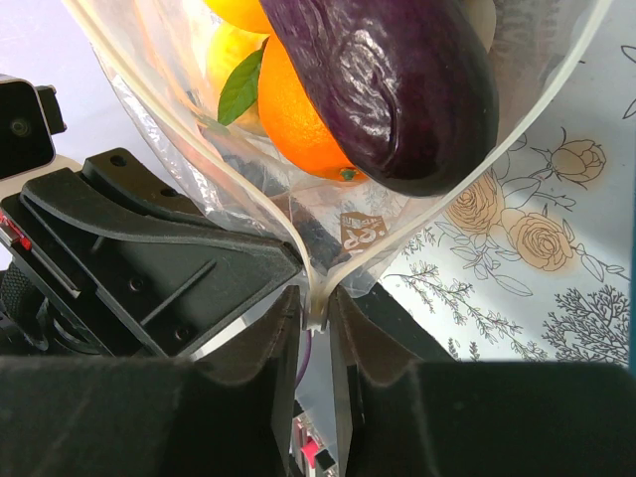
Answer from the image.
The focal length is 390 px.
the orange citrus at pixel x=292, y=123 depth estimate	13.6 cm.
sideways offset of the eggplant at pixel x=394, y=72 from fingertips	Right: 2.0 cm.
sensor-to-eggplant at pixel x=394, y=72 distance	9.4 cm.
